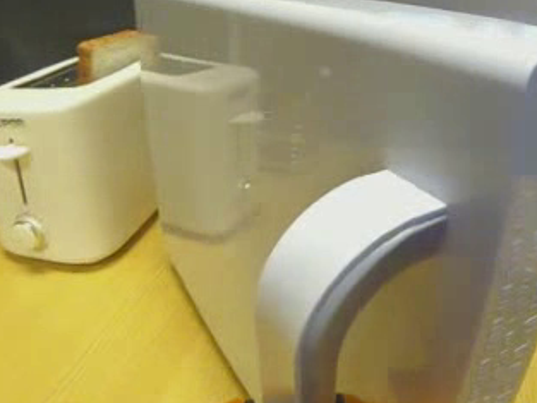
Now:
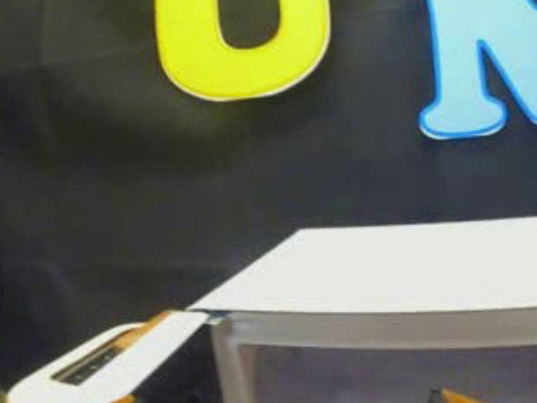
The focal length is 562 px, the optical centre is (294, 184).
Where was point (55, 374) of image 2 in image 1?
[18, 86]
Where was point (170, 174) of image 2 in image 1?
out of view
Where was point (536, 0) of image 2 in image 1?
out of view
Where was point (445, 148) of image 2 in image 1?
out of view
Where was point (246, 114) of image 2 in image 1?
out of view
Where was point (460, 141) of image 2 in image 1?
out of view
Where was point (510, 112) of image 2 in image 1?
out of view
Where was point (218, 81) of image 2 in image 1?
out of view
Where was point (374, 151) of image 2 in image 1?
out of view
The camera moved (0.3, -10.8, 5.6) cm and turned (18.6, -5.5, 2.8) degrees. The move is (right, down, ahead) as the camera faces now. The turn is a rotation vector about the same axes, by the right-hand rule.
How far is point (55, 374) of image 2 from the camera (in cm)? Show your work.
Same point in image 1: (18, 86)
Lens distortion: too large to triangulate
Estimated depth ≈ 38.2 cm
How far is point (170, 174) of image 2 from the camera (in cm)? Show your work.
Same point in image 1: out of view, so can't triangulate
Estimated depth ≈ 80.2 cm
